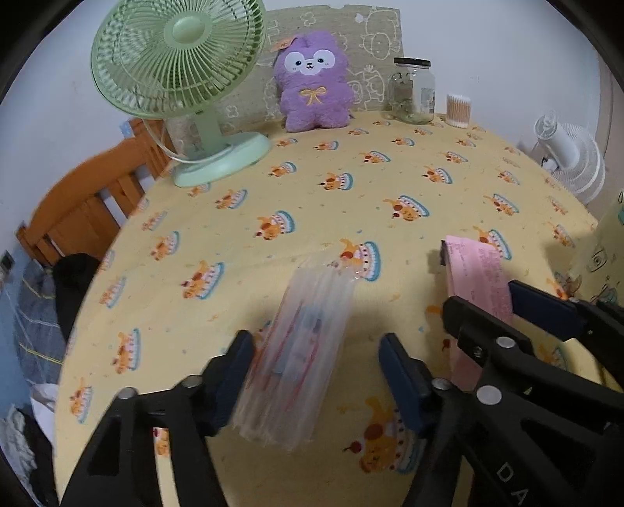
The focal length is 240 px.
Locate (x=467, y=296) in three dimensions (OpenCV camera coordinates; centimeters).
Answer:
(7.9, 1.2, 10.6)

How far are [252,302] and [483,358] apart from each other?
13.2 cm

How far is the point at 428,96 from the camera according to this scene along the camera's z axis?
0.327 meters

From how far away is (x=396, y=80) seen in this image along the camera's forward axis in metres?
0.322

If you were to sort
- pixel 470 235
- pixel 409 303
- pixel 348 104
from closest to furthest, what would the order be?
pixel 409 303, pixel 470 235, pixel 348 104

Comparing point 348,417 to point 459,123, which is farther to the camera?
point 459,123

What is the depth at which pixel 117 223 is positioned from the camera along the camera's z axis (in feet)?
1.769

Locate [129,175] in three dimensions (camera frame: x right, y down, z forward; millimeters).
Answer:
(-467, -245, 435)

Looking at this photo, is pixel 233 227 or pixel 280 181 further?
pixel 280 181

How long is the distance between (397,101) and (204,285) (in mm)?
459

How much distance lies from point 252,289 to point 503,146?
492 millimetres

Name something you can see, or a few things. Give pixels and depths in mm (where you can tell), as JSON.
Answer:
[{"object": "glass jar", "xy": [413, 91]}, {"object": "pink packet", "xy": [475, 265], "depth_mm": 117}, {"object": "green desk fan", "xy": [175, 74]}, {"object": "clear plastic packet", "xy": [307, 343]}, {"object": "yellow tablecloth", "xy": [351, 194], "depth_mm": 217}]

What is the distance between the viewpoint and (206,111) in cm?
26.6

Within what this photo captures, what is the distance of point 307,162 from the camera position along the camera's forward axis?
0.280 m

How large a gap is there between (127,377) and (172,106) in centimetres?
26.9

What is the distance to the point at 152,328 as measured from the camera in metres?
0.147

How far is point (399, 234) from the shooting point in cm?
17.5

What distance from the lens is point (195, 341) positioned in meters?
0.137
